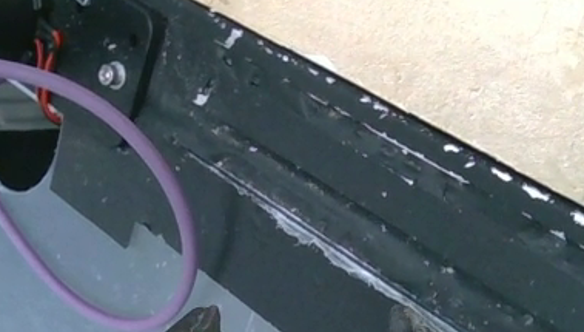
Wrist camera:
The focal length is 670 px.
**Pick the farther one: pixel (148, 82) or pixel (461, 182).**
Pixel (148, 82)

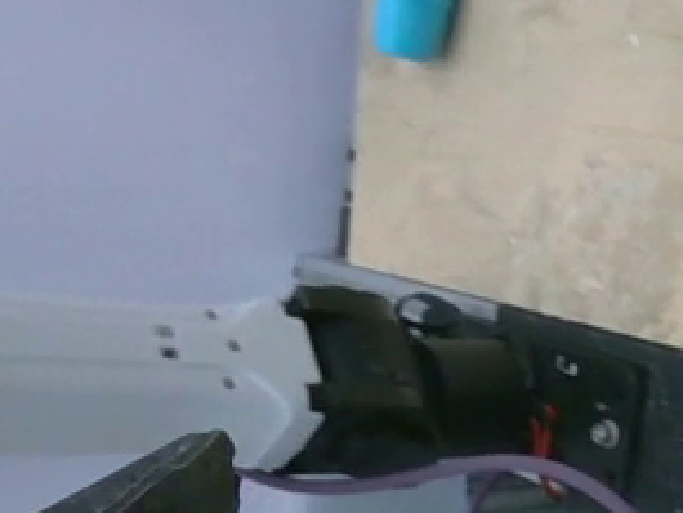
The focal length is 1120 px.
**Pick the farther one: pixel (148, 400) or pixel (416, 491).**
Pixel (416, 491)

